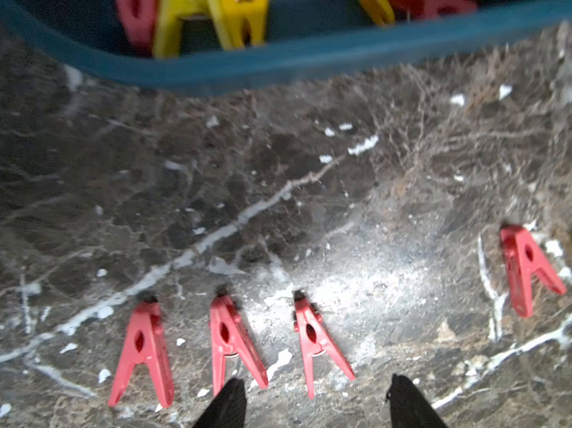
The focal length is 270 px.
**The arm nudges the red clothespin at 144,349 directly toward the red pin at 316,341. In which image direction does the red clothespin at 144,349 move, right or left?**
right

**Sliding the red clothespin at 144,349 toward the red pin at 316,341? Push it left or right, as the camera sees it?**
right

